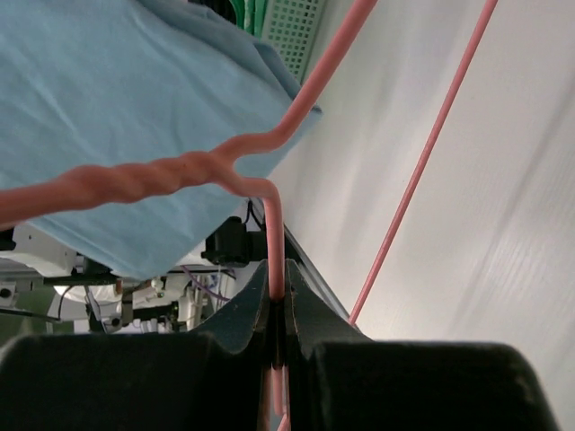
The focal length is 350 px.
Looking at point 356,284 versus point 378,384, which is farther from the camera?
point 356,284

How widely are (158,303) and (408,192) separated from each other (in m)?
1.45

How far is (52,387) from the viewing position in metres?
0.03

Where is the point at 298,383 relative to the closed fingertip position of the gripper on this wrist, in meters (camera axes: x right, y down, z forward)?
(0.005, 0.002, -0.101)

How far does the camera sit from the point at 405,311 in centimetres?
38.4

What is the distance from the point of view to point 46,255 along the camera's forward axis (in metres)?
0.58

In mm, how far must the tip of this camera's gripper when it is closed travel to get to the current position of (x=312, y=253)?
455

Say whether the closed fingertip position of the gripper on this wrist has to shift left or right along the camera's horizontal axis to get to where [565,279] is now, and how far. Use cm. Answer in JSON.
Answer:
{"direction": "right", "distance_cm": 19.4}

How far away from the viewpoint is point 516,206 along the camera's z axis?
272 mm

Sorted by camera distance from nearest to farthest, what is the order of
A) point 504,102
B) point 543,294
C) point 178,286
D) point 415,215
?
point 543,294 → point 504,102 → point 415,215 → point 178,286

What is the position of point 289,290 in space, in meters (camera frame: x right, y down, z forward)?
(0.001, 0.022, 0.110)

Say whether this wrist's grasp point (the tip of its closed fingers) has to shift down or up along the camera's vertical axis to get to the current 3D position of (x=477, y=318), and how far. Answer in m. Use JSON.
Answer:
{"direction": "down", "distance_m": 0.066}

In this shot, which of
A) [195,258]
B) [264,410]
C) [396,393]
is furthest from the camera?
[195,258]

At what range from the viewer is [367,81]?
460 millimetres

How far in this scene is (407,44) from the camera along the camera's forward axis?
0.39 m

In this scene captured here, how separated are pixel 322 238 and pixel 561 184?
353 mm

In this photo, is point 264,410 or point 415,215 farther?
point 415,215

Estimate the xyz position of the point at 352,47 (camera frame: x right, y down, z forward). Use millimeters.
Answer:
(92, -242, 494)

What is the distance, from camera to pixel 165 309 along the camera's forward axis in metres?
1.61

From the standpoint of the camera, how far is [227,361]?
41 mm

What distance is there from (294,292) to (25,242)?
58.3 centimetres

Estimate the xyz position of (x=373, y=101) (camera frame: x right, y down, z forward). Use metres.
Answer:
(0.109, -0.149, 0.446)

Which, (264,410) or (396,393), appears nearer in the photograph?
(396,393)

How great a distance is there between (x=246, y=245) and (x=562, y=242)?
529 mm

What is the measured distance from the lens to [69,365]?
3.2cm

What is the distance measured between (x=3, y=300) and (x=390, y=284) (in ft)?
3.08

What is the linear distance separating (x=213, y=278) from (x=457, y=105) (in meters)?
1.12
